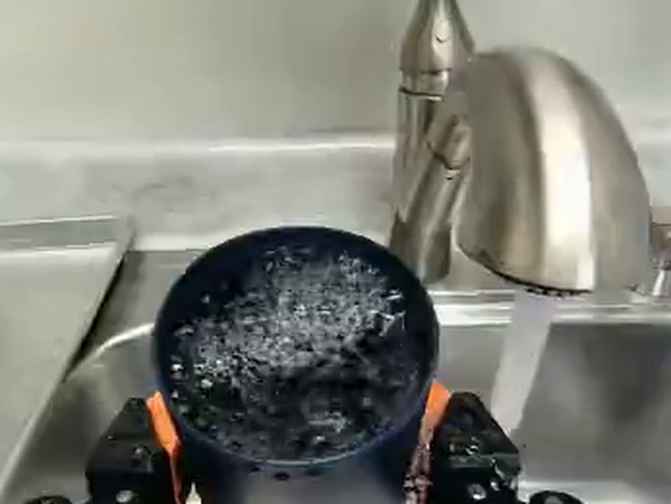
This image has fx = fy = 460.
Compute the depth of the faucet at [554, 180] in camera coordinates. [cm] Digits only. 13.6
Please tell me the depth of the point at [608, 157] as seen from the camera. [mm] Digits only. 138
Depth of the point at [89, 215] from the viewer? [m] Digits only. 0.444
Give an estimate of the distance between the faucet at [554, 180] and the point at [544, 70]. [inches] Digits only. 1.8
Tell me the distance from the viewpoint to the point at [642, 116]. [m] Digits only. 0.454
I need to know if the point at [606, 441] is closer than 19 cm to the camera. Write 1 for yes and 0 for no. 0
